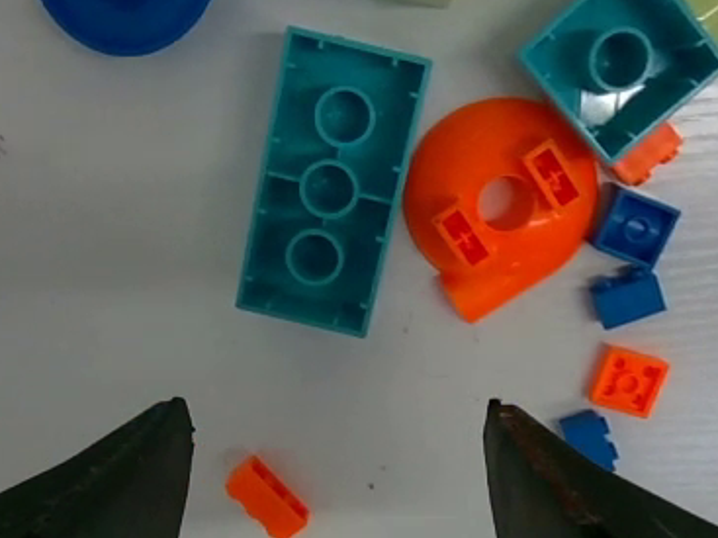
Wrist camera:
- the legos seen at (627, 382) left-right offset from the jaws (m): right by 0.074
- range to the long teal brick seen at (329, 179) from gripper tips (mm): 57
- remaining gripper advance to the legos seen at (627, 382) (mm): 34
